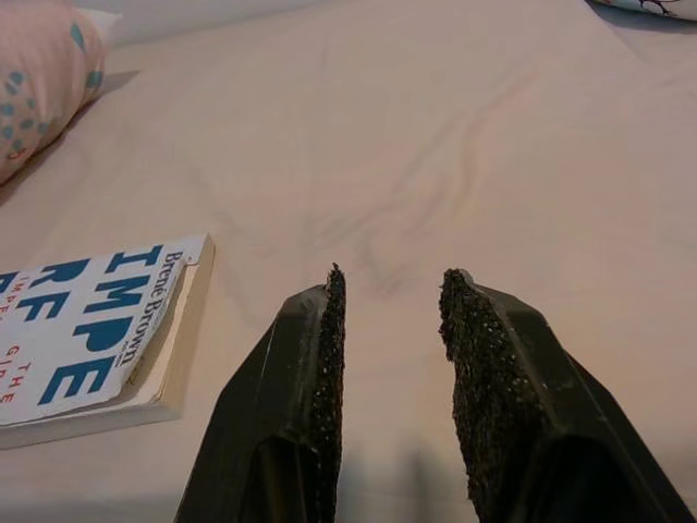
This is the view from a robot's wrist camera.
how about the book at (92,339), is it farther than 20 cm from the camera yes
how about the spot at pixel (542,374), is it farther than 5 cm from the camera yes
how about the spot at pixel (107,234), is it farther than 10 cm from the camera yes
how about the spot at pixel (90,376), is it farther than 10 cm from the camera yes
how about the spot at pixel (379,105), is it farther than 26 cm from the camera yes
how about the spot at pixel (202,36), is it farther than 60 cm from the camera yes
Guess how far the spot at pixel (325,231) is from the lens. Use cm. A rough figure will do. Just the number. 32
